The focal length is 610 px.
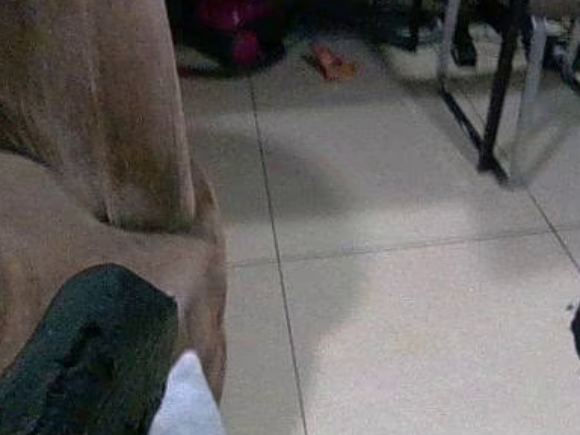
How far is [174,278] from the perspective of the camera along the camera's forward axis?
0.642m

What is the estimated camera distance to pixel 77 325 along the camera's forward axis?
0.248 ft

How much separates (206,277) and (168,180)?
0.368 feet

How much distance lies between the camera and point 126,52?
0.585m

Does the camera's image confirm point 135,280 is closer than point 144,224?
Yes

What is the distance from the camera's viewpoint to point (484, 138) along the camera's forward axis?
1.356 meters

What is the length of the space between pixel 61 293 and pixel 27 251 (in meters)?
0.599

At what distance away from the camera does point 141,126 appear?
1.979 feet

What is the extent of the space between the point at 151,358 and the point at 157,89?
21.14 inches

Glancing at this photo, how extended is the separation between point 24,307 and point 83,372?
56.0 centimetres

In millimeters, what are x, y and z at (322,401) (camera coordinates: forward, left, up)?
(949, -51, -288)

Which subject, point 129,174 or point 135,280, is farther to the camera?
point 129,174

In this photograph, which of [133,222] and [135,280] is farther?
[133,222]

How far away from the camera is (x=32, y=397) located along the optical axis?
0.063m

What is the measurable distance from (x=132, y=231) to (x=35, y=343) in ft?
2.042

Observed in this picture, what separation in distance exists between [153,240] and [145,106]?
149 millimetres

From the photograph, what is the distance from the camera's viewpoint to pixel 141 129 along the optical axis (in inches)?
23.79

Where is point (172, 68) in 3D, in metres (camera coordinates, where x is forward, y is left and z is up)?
(0.616, 0.113, 0.144)

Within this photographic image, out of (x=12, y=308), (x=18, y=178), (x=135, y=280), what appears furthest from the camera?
(x=18, y=178)

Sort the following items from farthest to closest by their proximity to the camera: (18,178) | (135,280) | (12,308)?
(18,178)
(12,308)
(135,280)

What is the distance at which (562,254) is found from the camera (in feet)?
3.791

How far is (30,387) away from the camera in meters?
0.065

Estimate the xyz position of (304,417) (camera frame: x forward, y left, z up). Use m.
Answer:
(0.927, -0.023, -0.307)
